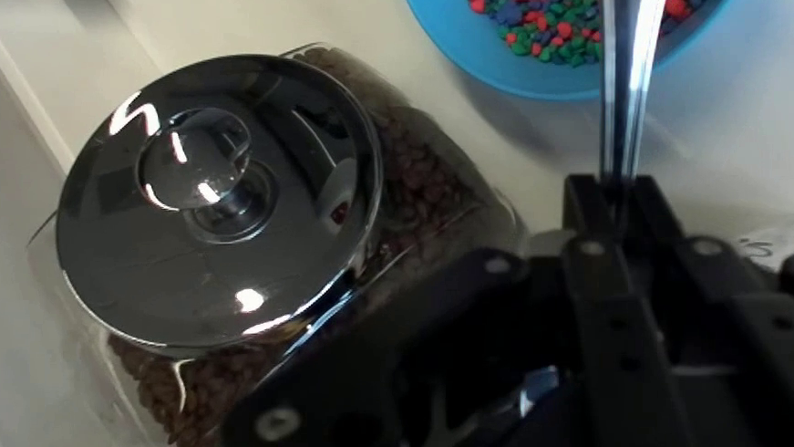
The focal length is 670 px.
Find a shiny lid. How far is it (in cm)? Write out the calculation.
Location: (221, 194)
Edge pixels: (59, 259), (378, 144)
Size in the image = sqrt((378 - 59)**2 + (259 - 144)**2) = 339 px
Real size ~ 12.7 cm
Distance from the camera = focal length * real size / size in the image = 670 * 12.7 / 339 = 25.1 cm
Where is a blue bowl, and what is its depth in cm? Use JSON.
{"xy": [459, 30], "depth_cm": 30.7}
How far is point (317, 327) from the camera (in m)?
0.270
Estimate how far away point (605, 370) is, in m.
0.087
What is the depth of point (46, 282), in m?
0.392
